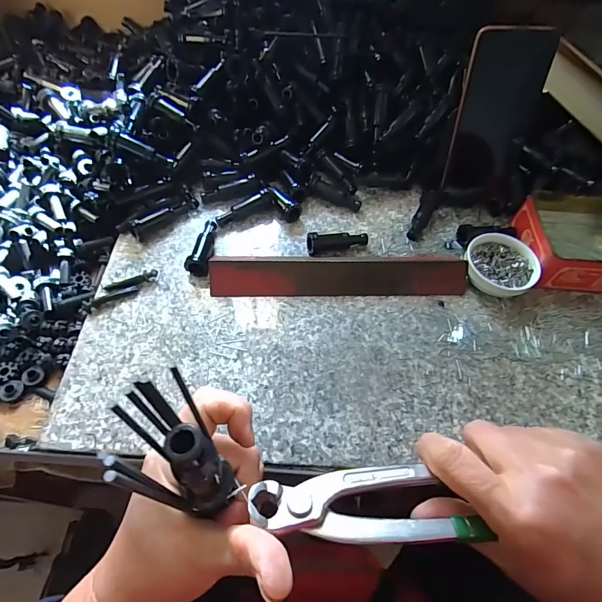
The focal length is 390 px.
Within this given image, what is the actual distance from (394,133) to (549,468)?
1.292ft

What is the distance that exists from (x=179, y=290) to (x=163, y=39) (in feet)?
1.100

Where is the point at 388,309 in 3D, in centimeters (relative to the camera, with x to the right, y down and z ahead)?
(8.9, 0.9, 39.0)

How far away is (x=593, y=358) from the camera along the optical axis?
0.376 metres

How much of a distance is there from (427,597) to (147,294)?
0.430 metres

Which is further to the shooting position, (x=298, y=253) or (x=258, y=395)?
(x=298, y=253)

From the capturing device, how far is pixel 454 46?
0.475 metres

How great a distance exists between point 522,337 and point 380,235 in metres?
0.181

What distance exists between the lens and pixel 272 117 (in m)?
0.475

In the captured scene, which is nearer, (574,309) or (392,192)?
(574,309)

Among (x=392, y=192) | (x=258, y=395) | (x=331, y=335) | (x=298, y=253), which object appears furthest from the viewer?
(x=392, y=192)

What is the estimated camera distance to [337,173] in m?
0.475

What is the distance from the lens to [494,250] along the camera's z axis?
0.419m

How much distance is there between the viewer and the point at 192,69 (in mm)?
457

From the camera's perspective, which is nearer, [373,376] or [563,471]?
[563,471]

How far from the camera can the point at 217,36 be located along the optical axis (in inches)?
17.97

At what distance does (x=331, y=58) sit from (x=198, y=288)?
33.5 cm

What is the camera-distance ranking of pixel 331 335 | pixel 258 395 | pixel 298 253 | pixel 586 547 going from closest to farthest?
pixel 586 547
pixel 258 395
pixel 331 335
pixel 298 253

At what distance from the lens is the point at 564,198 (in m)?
0.437

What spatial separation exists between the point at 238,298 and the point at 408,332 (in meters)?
0.172

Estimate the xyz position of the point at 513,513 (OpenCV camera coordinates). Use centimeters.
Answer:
(9.6, 9.6, 17.4)

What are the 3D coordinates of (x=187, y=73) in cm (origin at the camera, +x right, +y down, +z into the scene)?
(-13.4, -27.0, 45.7)

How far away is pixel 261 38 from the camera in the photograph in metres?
0.476
